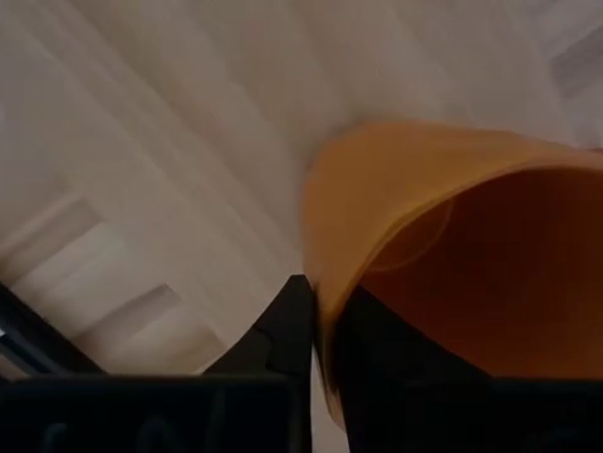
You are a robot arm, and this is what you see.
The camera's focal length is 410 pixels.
From the camera's point of view, how much farther is the spot at x=156, y=288 than the spot at x=236, y=170 (cm)? Roughly is fine. Answer in a sentence.
Answer:
Behind the spot at x=236, y=170, at a greater camera distance, sits the spot at x=156, y=288, by 6 cm.
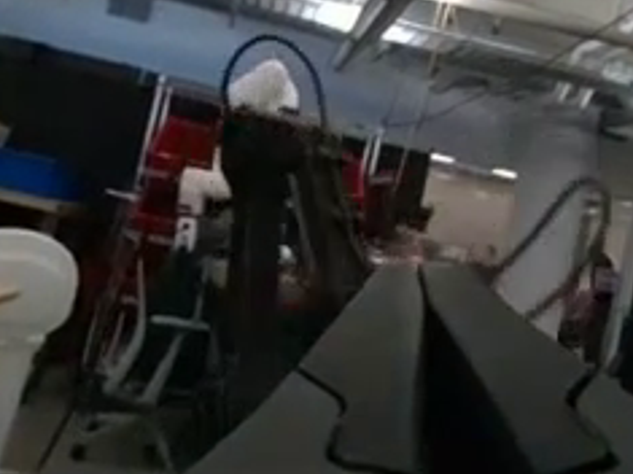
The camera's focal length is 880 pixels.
From the camera's point of view, how much farther is the spot at x=575, y=17 than the spot at x=383, y=432 (cm)? Roughly is fine. Answer in a sentence.
Answer:
Behind the spot at x=383, y=432, at a greater camera distance, sits the spot at x=575, y=17, by 411 cm.
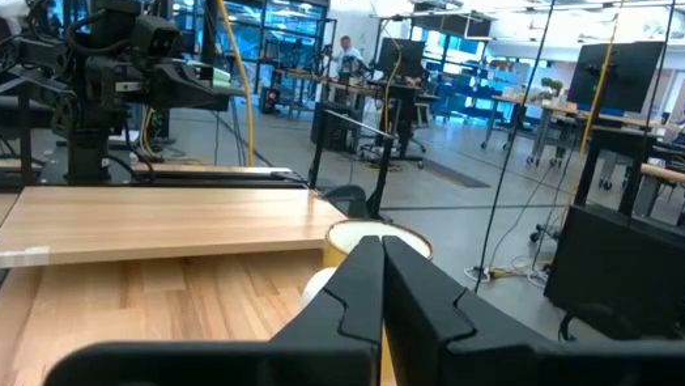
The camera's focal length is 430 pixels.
From the camera's point of view, how much farther is the spot at x=552, y=302 than the spot at x=64, y=271 (cm)? Roughly is fine. Answer in a sentence.
Answer:
Behind the spot at x=64, y=271, at a greater camera distance, sits the spot at x=552, y=302, by 196 cm.
